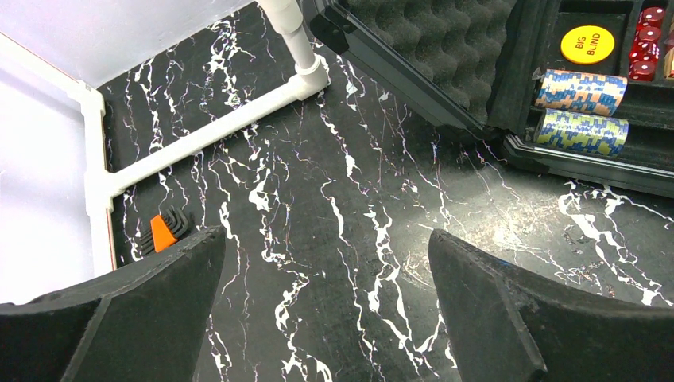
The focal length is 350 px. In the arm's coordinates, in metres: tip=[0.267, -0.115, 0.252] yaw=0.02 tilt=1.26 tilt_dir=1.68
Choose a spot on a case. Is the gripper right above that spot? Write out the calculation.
Case: pixel (457, 53)
Where the gripper would land: (391, 288)
Gap right in the picture ≈ 0.086 m
Gap up in the picture ≈ 0.201 m
Picture right, in the arm's axes = (cos(yaw), sin(yaw)) = (cos(0.02), sin(0.02)) = (1.000, 0.020)
Picture up, in the arm's axes = (-sin(yaw), cos(yaw)) = (-0.020, 1.000)
Move = gap right × picture right + gap up × picture up = 0.086 × (1.000, 0.020) + 0.201 × (-0.020, 1.000) = (0.082, 0.203) m
Goal = tip + move = (0.267, -0.115) + (0.082, 0.203) = (0.349, 0.088) m
Distance to move = √(0.082² + 0.203²) = 0.219 m
Lined up (within 0.02 m)? 0.219 ≥ 0.02, so no
